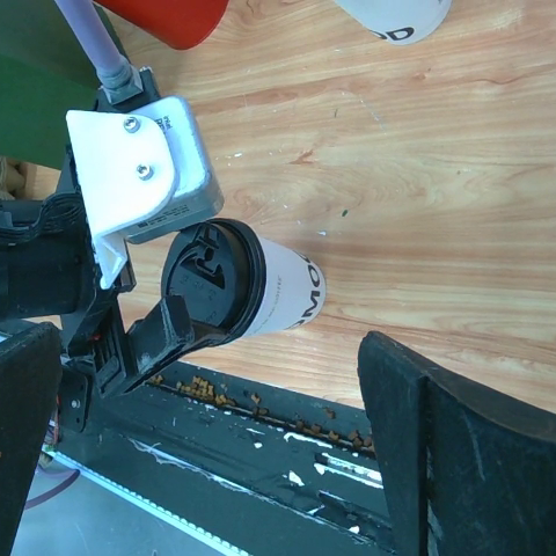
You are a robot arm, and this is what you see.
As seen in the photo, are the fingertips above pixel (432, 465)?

yes

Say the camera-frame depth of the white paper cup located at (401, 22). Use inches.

approximately 13.9 inches

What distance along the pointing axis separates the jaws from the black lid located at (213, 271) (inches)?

approximately 5.3 inches

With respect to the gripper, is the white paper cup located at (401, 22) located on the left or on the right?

right

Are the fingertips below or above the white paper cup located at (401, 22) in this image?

below

